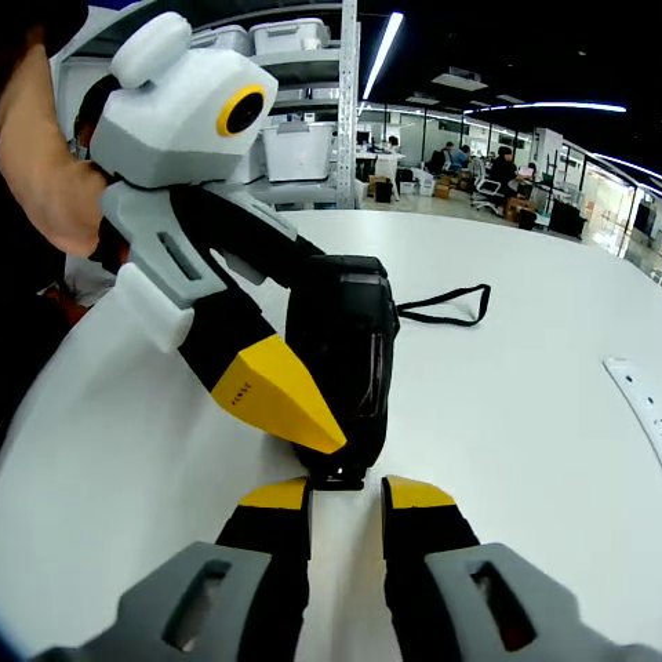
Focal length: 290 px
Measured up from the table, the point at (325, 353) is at 6 cm.
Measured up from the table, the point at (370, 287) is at 8 cm.
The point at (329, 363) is 6 cm above the table.
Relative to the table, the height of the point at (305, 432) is 5 cm.
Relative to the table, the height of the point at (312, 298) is 8 cm.
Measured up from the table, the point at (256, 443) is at 0 cm.
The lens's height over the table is 14 cm.
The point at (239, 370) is 8 cm above the table.
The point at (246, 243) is 8 cm above the table.
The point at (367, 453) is 2 cm above the table.
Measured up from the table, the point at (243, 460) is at 0 cm.
